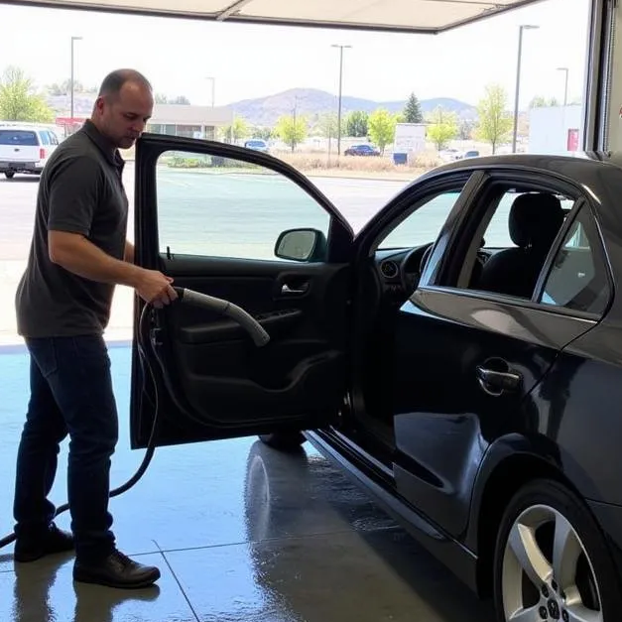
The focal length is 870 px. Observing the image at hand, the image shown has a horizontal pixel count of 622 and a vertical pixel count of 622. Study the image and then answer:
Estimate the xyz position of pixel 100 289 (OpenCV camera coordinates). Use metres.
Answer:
(-0.69, -0.07, 2.84)

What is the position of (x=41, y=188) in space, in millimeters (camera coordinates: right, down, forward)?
(-850, -384, 2693)

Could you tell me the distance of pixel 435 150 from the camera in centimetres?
976

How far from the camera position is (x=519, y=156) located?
2.68m

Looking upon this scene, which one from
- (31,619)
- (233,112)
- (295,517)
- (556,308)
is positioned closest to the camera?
(556,308)

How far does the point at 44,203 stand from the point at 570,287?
159cm

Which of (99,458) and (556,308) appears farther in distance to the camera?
(99,458)

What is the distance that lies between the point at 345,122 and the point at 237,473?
9.06 m

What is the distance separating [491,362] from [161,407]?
4.17 ft

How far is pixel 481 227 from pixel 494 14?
25.3 feet

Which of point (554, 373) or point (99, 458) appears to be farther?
point (99, 458)

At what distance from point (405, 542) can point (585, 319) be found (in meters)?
1.50

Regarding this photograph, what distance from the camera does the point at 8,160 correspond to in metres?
21.7

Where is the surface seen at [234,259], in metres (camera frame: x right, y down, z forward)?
(-0.30, -0.20, 3.41)

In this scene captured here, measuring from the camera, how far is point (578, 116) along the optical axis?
7876 millimetres

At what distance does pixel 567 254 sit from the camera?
2325mm

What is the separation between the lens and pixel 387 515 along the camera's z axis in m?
3.48

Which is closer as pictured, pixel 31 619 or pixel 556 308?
pixel 556 308

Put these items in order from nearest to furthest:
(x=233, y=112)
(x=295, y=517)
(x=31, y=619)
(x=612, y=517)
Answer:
(x=612, y=517), (x=31, y=619), (x=295, y=517), (x=233, y=112)

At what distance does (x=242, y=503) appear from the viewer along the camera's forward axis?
3.64 m

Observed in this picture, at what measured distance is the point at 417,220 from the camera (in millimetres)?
3933

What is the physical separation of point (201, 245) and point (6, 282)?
22.5 ft

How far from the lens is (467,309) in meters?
2.59
